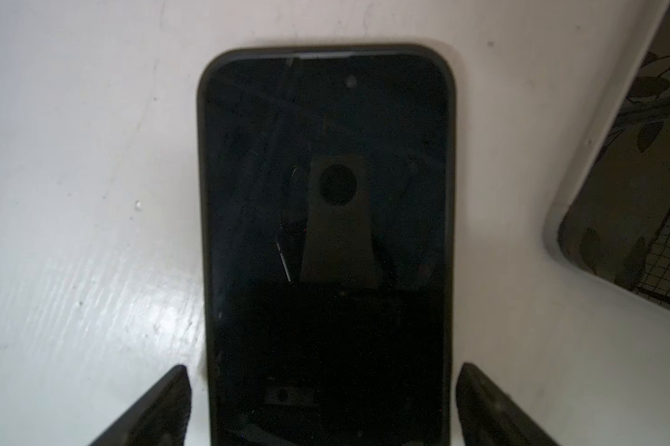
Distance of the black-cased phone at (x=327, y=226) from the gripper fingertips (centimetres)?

Measured at the fingertips, my distance to the black-cased phone at (x=327, y=226) is 4.6 centimetres.

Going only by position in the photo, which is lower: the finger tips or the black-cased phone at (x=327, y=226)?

In the photo, the finger tips appear lower than the black-cased phone at (x=327, y=226).

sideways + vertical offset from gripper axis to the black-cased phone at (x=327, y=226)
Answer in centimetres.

In the gripper frame, pointing the fingers straight at the black-cased phone at (x=327, y=226) calls for a shift of 0.3 centimetres to the right and 4.2 centimetres up.

